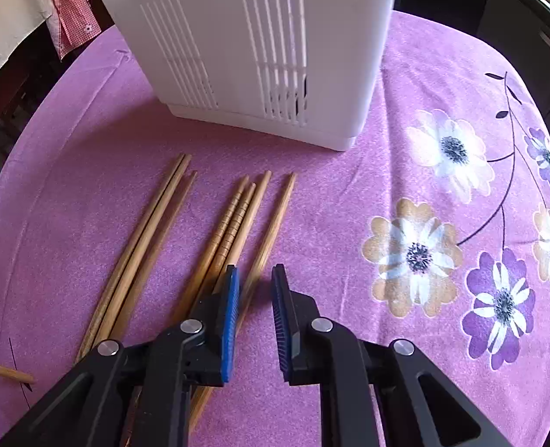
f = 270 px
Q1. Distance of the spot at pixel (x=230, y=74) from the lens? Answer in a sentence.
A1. It's about 119mm away.

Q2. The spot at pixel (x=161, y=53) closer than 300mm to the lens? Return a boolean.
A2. true

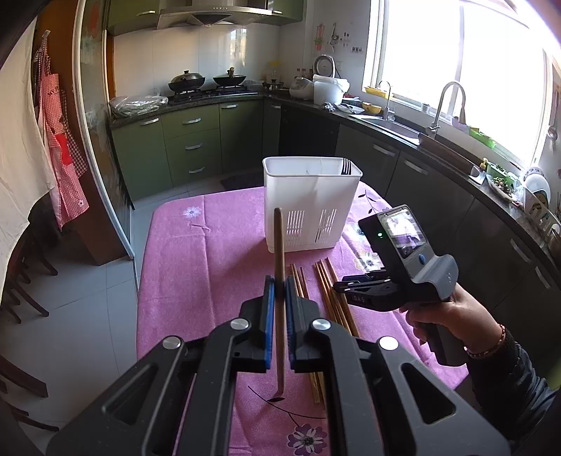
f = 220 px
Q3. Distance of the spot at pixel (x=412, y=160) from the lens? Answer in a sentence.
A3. It's about 785mm away.

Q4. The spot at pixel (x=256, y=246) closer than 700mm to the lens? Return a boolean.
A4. true

